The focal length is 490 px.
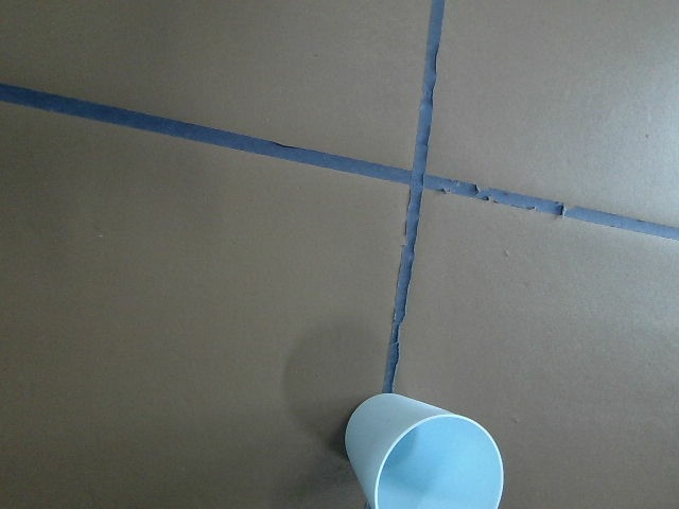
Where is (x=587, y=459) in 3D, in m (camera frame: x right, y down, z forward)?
(0.199, 0.163, 0.397)

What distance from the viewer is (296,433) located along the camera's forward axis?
1.075ft

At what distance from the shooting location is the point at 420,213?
0.352 metres

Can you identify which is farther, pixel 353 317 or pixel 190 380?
pixel 353 317

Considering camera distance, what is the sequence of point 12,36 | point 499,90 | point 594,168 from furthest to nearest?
1. point 594,168
2. point 499,90
3. point 12,36

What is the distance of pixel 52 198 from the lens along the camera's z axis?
0.933 ft

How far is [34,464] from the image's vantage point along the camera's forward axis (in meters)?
0.283

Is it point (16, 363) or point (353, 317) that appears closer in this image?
point (16, 363)

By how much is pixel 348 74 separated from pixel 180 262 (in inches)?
6.58

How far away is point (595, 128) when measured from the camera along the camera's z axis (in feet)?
1.300

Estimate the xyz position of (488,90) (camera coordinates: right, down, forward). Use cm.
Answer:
(11.0, -12.4, 36.7)

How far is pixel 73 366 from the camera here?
289 mm

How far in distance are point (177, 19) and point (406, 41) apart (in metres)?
0.153

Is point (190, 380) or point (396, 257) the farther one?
point (396, 257)

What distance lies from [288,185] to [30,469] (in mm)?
227

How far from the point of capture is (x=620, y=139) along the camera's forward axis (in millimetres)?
403

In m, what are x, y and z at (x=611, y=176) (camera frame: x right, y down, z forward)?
(0.221, -0.066, 0.401)

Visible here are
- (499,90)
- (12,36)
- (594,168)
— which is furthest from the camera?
(594,168)

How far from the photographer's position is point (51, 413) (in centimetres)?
28.6

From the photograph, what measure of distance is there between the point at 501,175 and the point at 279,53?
183 mm

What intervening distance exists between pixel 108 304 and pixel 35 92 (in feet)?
0.422

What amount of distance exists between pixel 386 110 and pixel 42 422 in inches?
11.44

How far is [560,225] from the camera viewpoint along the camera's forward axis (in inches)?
15.25
